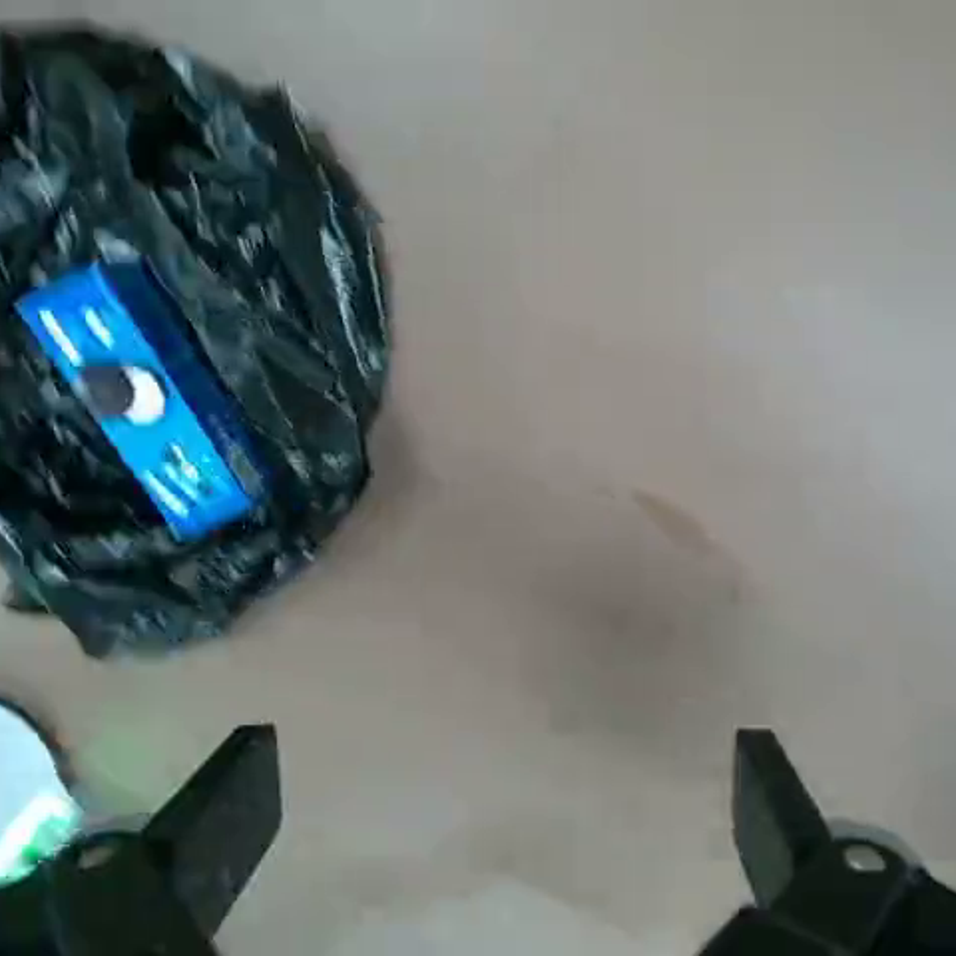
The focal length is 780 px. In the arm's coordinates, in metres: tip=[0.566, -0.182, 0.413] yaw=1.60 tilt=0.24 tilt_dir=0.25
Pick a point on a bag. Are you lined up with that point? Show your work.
Bag: at (299, 257)
Spot straight below the gripper: (515, 351)
Gap right in the image ~ -0.121 m
Gap up in the image ~ 0.071 m
Image right, in the arm's axes = (cos(yaw), sin(yaw)) = (cos(1.60), sin(1.60)) = (-0.029, 1.000)
Image up, in the arm's axes = (-sin(yaw), cos(yaw)) = (-1.000, -0.029)
Move = gap right * image right + gap up * image up = -0.121 * (-0.029, 1.000) + 0.071 * (-1.000, -0.029) = (-0.067, -0.123) m
New position = tip + move = (0.566, -0.182) + (-0.067, -0.123) = (0.499, -0.305) m
Length of the move = sqrt((-0.067)**2 + (-0.123)**2) = 0.140 m
Lined up (within 0.02 m)? 0.140 >= 0.02, so no
